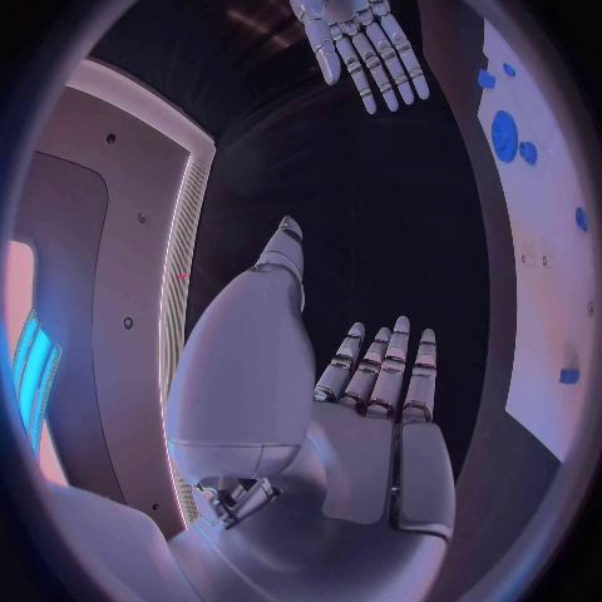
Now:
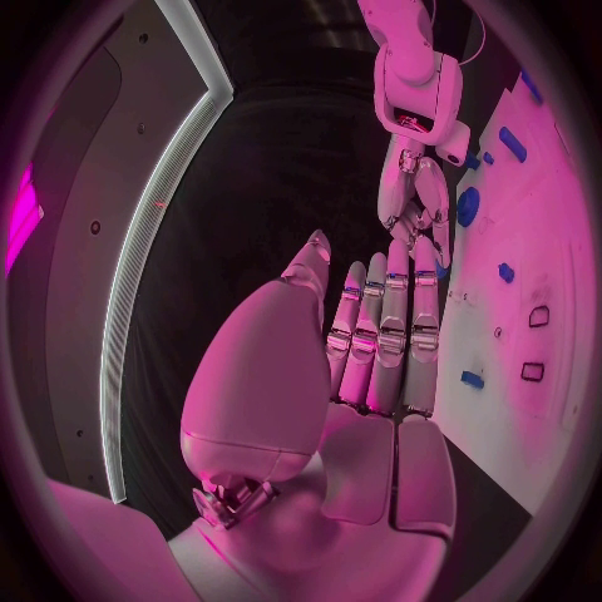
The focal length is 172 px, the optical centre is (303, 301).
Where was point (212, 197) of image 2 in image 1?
[228, 248]
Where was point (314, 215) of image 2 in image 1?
[331, 217]
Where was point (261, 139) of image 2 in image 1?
[254, 170]
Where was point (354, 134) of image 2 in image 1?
[340, 116]
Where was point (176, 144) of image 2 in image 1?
[178, 216]
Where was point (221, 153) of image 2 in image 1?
[222, 203]
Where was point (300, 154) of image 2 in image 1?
[296, 164]
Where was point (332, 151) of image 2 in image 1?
[326, 143]
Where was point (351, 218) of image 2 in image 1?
[370, 201]
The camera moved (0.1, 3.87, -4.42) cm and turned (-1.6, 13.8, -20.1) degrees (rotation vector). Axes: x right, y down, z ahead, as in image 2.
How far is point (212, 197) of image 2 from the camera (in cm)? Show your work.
Same point in image 1: (228, 248)
Lens distortion: too large to triangulate
Depth: about 86.3 cm
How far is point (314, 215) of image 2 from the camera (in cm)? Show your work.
Same point in image 1: (331, 217)
Lens distortion: too large to triangulate
Depth: about 70.7 cm
